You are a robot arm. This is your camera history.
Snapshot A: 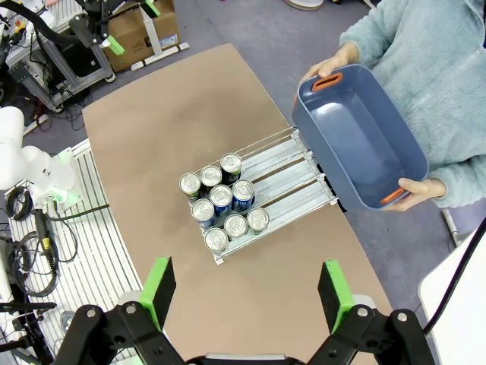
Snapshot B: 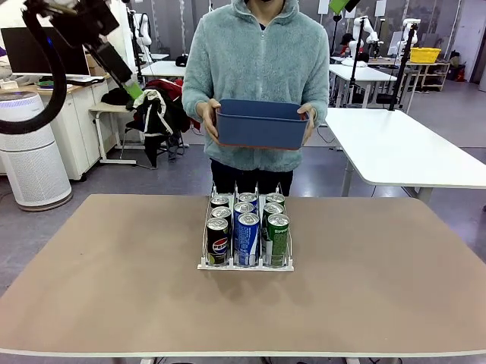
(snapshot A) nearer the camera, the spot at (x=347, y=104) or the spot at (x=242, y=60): the spot at (x=347, y=104)
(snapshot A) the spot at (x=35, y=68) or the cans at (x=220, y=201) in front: the cans at (x=220, y=201)
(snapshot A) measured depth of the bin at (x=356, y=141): 2.0 ft
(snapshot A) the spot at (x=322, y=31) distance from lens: 6.7 ft
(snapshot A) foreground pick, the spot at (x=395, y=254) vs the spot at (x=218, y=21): the spot at (x=395, y=254)
